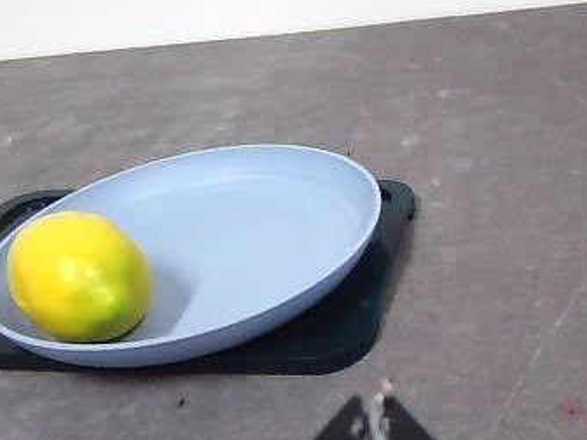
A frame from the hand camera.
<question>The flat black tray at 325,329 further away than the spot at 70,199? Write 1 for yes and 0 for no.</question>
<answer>0</answer>
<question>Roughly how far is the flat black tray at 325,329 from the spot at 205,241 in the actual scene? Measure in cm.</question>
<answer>Best guess: 10.9 cm.</answer>
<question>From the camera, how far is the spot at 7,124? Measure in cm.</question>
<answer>70.3 cm, roughly.</answer>
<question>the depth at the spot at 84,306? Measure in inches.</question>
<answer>It's roughly 13.3 in from the lens.</answer>
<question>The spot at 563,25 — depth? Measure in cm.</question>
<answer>67.3 cm.</answer>
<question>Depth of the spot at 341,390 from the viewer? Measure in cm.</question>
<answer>About 32.3 cm.</answer>
